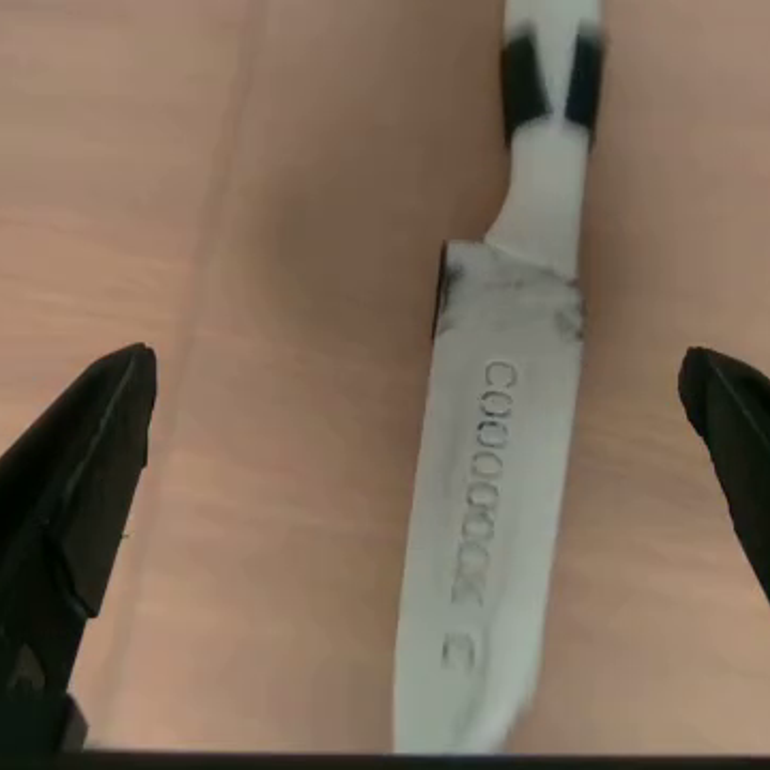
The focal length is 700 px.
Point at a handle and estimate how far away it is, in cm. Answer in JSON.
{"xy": [572, 75], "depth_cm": 22.5}
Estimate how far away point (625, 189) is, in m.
0.236
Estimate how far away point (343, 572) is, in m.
0.222
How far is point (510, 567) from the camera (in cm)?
20.6
